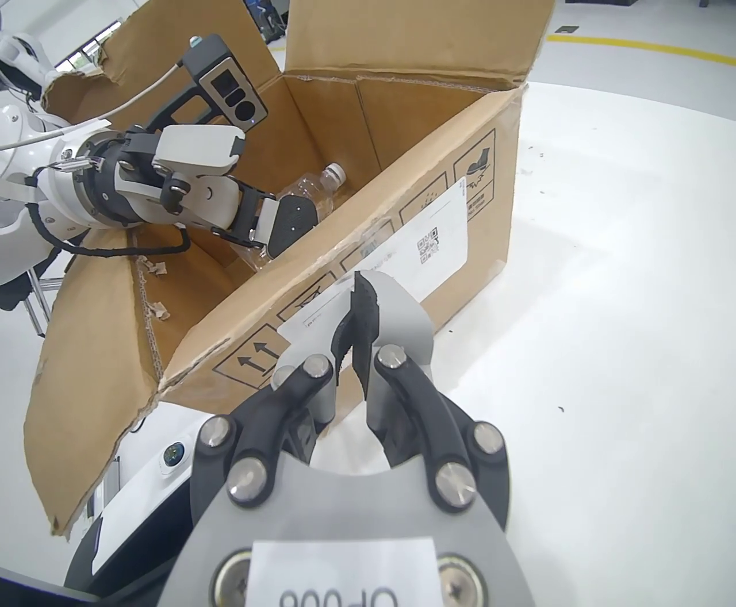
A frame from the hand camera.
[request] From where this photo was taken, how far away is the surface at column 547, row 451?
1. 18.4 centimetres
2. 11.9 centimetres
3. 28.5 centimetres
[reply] 1. 18.4 centimetres
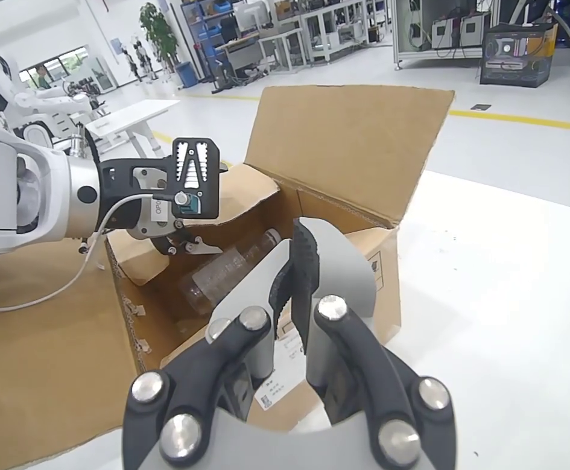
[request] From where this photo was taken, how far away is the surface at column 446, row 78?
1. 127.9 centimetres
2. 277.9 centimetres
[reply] 2. 277.9 centimetres
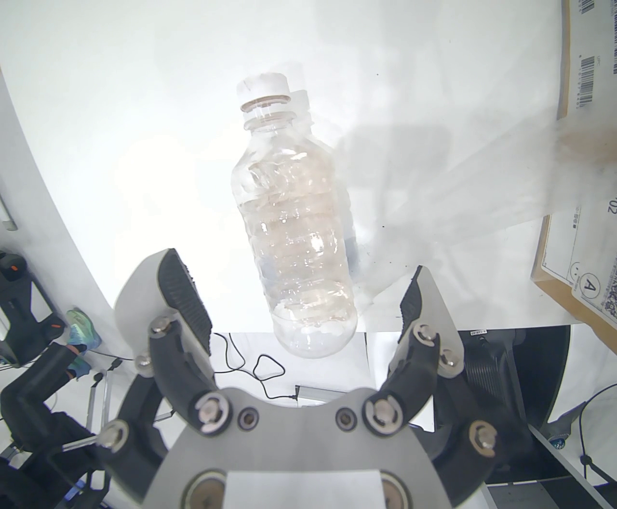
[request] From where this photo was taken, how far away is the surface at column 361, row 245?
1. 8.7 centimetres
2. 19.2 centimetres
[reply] 2. 19.2 centimetres
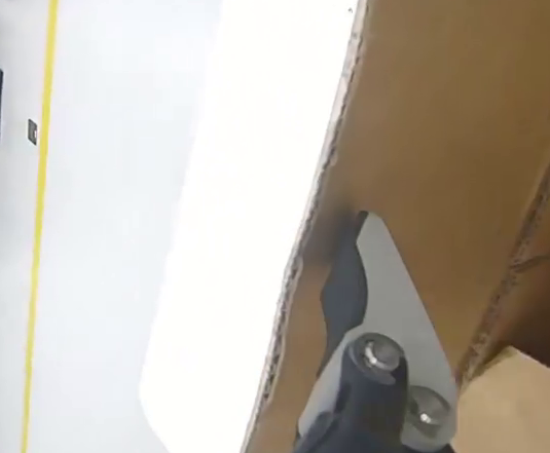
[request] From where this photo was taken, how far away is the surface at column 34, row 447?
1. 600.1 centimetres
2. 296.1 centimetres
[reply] 2. 296.1 centimetres
